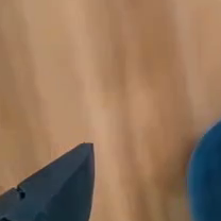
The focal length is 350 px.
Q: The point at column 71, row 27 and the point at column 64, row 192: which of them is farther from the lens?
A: The point at column 71, row 27.
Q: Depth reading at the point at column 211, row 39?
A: 243 millimeters.
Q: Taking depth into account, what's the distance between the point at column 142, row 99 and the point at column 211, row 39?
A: 67 millimeters.
